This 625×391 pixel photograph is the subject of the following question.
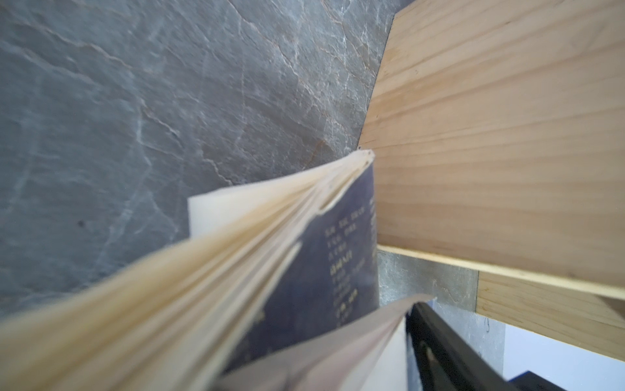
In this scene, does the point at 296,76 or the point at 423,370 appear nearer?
the point at 423,370

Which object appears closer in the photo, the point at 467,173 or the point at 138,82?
the point at 138,82

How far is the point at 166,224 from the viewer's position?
84mm

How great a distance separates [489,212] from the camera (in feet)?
0.291

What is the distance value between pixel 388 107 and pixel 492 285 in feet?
1.226

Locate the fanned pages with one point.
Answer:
(202, 270)

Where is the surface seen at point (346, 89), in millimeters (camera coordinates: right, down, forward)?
(21, -69, 156)

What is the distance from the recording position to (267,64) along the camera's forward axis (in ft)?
0.374

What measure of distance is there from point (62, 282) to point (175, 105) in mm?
65

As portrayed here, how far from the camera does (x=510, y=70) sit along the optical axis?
105 mm

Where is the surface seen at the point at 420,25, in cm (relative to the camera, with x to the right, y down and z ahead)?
(7.9, -11.9, 16.7)

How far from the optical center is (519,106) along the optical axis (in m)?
0.097

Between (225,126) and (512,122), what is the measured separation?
12.7cm

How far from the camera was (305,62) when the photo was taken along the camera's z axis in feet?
0.430

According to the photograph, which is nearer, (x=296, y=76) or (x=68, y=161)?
(x=68, y=161)

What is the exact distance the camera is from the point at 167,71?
0.280 ft

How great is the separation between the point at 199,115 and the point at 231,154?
1.9 cm

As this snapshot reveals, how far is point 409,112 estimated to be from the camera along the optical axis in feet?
0.460
